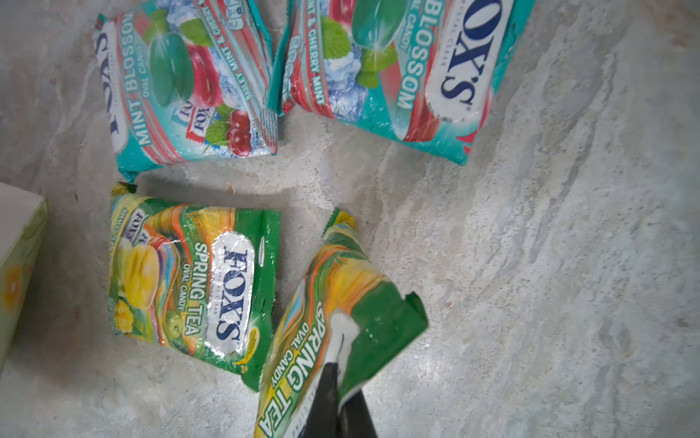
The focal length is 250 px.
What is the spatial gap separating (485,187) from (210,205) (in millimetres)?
225

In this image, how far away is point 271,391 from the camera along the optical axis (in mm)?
126

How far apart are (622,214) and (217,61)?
302 millimetres

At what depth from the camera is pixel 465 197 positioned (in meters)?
0.179

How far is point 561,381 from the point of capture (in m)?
0.175

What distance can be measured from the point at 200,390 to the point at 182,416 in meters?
0.036

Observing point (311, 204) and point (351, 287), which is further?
point (311, 204)

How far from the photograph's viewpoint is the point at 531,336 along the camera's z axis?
17.7cm

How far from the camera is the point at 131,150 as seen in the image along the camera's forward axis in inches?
7.57

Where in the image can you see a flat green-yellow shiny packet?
[341, 288]

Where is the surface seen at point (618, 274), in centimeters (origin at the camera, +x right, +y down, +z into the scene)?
(18.8, 2.4, 16.4)

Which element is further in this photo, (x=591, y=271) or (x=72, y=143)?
(x=72, y=143)

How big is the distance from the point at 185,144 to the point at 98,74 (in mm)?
145

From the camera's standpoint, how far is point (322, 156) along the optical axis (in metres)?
0.198

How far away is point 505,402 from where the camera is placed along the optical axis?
0.183 metres

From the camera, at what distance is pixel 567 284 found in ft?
0.558

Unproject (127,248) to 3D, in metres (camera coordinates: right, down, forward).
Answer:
(-0.172, 0.009, 0.202)

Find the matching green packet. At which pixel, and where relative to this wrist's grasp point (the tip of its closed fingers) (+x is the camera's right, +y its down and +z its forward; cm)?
[190, 273], offset (-11.9, -2.2, 10.6)

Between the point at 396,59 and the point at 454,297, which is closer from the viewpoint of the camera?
the point at 396,59
